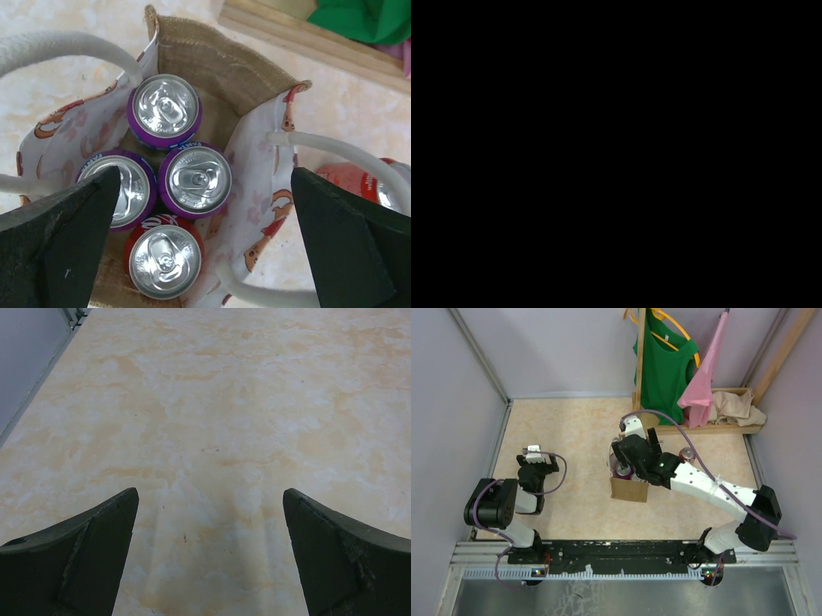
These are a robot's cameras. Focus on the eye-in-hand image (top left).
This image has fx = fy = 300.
claw tip to the bag near (x=213, y=72) distance	16 cm
